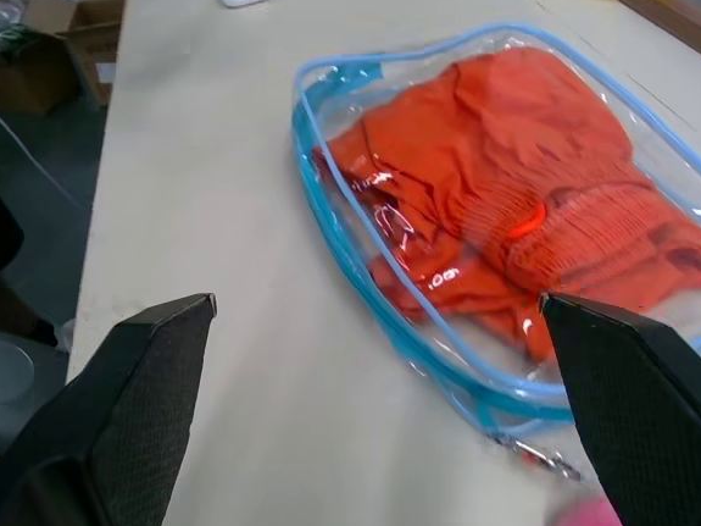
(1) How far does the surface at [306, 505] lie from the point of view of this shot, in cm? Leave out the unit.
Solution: 18.3
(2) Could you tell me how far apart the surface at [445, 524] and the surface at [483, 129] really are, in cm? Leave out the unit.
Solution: 19.0
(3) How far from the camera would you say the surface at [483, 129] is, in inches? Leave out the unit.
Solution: 10.2
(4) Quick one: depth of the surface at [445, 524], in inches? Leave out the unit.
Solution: 7.1
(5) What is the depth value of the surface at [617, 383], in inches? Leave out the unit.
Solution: 3.0
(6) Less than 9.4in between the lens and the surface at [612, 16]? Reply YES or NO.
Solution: NO.
